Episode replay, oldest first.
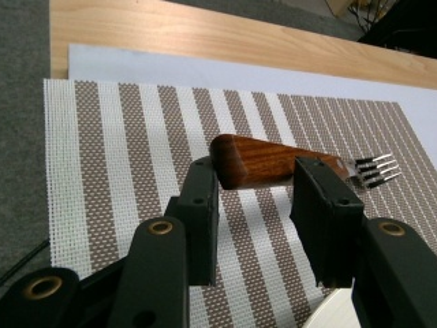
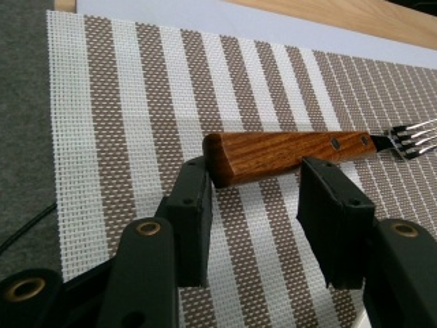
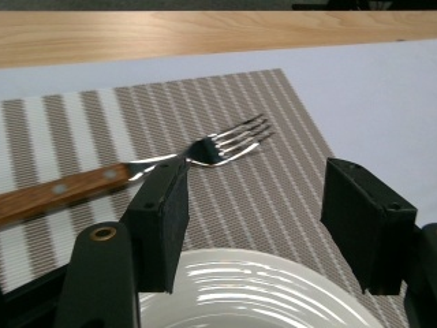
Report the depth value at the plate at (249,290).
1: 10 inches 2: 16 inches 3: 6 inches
3
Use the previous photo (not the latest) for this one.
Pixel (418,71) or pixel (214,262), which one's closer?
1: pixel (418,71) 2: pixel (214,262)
2
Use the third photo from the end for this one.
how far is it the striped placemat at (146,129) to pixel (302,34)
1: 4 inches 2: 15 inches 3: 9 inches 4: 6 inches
3
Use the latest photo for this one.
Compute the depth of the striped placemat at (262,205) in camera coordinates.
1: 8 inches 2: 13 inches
1
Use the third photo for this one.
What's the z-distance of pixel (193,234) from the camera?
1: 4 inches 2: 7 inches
2
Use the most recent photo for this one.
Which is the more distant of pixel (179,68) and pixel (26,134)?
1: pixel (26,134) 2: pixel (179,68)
2
